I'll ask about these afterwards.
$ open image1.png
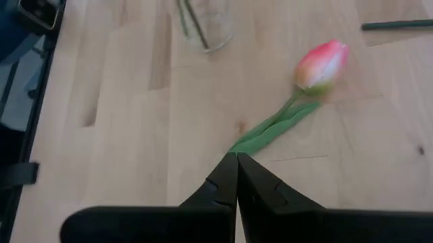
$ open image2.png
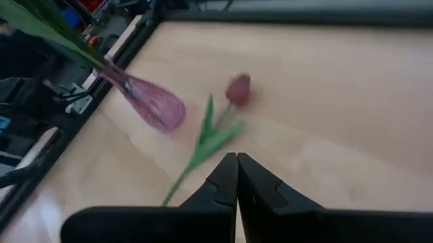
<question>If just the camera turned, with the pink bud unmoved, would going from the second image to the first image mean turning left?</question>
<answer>yes</answer>
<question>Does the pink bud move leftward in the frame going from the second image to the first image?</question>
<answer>no</answer>
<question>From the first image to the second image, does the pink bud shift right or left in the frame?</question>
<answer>left</answer>
